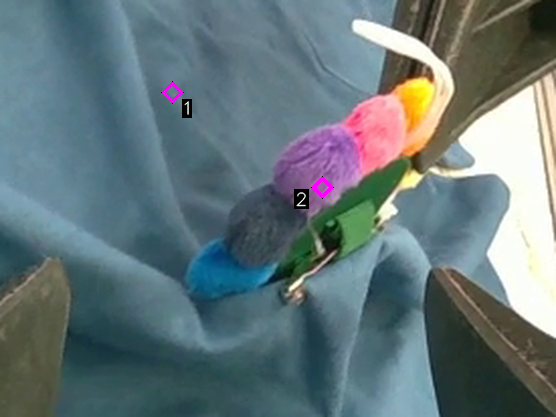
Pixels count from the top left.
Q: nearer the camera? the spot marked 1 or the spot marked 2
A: The spot marked 2.
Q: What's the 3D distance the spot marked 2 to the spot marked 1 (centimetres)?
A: 12.2 centimetres.
